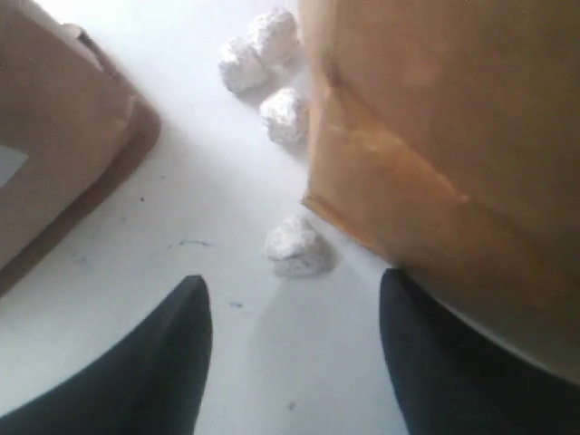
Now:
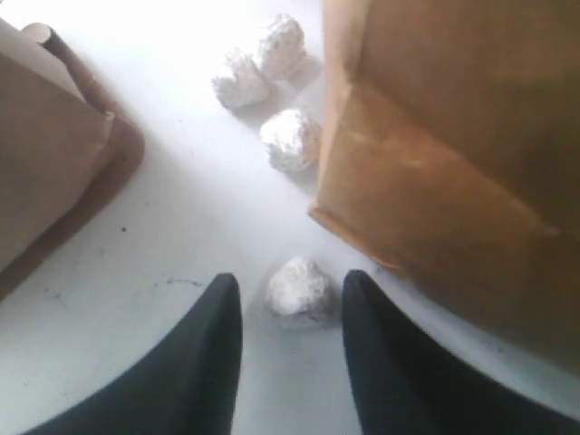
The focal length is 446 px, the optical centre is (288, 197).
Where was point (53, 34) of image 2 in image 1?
[82, 32]
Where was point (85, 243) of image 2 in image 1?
[108, 212]
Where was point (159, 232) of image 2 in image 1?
[173, 200]
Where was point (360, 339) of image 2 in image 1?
on the gripper
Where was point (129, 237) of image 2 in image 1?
[146, 206]
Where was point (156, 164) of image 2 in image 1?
[170, 142]
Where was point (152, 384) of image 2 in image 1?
on the gripper
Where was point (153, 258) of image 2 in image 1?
[168, 223]
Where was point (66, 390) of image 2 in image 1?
[91, 340]
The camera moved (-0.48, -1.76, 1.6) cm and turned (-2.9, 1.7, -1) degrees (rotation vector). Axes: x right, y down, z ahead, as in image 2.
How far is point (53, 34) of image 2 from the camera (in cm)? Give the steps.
Same point in image 1: (82, 32)
Lens distortion: small
Corrected for the turn = (82, 32) rotated by (2.9, -1.7, 1) degrees = (64, -1)
Shift in y = -1 - 34 = -35 px
Pixels from centre = -1 - 197 = -198 px
Depth = (focal length × move down - pixels from centre × move ahead) / shift = (446 × (-1.76) - (-198) × 1.6) / (-35) = (-784.96 - (-316.8)) / (-35) = -468.16 / (-35) = 13.4 cm
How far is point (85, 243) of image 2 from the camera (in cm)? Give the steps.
Same point in image 1: (108, 212)
Lens distortion: small
Corrected for the turn = (108, 212) rotated by (2.9, -1.7, 1) degrees = (92, 186)
Shift in y = 186 - 243 = -57 px
Pixels from centre = 186 - 197 = -11 px
Depth = (focal length × move down - pixels from centre × move ahead) / shift = (446 × (-1.76) - (-11) × 1.6) / (-57) = (-784.96 - (-17.6)) / (-57) = -767.36 / (-57) = 13.5 cm
